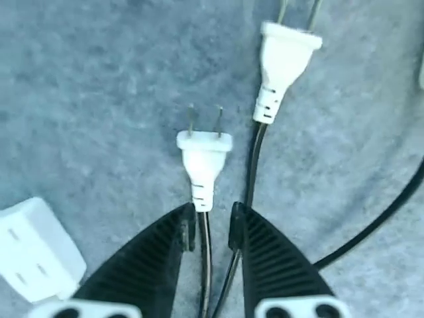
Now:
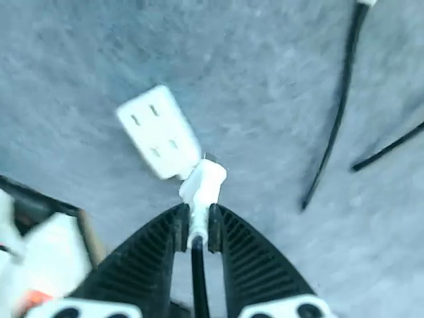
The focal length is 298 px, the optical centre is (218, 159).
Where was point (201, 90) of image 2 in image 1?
[82, 203]
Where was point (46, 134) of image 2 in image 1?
out of view
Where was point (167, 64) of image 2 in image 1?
[41, 176]
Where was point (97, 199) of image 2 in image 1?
out of view
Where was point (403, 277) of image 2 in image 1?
out of view
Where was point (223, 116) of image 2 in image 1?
[110, 231]
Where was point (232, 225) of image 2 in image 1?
on the gripper
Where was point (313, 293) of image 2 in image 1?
on the gripper
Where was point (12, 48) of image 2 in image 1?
out of view
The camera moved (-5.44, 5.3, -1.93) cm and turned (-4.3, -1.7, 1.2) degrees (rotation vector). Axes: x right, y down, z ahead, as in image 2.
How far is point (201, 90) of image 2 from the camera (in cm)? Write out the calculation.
In image 1: (82, 203)
Lens distortion: small
Without the rotation = (82, 203) rotated by (4.3, 1.7, -1.2) degrees = (94, 183)
Disparity in x = 94 - 201 = -107 px
Pixels from centre = 94 - 218 = -124 px
Depth = (focal length · move right - pixels from centre · move ahead) / disparity = (298 · (-5.44) - (-124) · (-1.93)) / (-107) = (-1621.12 - 239.32) / (-107) = -1860.44 / (-107) = 17.4 cm
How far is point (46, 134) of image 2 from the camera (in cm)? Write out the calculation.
In image 1: out of view, so can't triangulate
Depth ≈ 18.9 cm
